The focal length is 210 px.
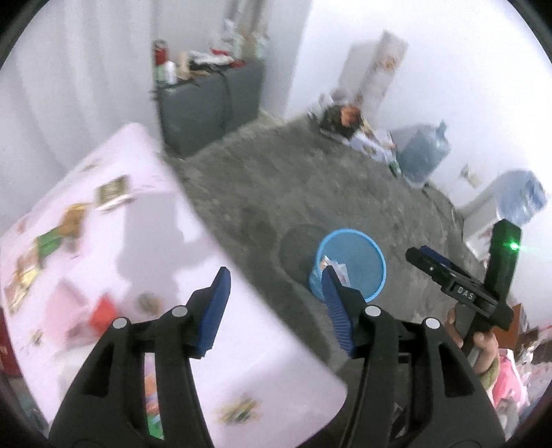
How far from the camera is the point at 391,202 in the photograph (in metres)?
1.09

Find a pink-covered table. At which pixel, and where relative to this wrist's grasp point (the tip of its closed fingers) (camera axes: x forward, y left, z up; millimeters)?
[241,344], offset (120, 48, -136)

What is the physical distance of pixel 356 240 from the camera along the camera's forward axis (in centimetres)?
71.3

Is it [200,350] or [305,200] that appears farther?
[305,200]

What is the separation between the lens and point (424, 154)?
1.05 metres

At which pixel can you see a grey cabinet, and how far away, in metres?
[207, 107], 0.862 metres

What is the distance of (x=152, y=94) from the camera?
0.71 m

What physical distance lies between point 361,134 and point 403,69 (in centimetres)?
56.0

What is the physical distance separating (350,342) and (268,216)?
2.820ft

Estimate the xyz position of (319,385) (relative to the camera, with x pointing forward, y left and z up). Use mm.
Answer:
(232, -61, -239)

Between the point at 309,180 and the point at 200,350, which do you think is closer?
the point at 200,350

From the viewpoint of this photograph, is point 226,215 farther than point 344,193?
No

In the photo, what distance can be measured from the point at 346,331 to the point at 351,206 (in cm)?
101.9

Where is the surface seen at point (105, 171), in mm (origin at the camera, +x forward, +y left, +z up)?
(360, 395, 110)

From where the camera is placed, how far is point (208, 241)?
0.33 m

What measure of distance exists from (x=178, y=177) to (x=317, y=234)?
715mm

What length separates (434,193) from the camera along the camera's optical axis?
1236 millimetres

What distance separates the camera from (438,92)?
2.782 ft

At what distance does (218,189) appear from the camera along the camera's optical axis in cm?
95.1
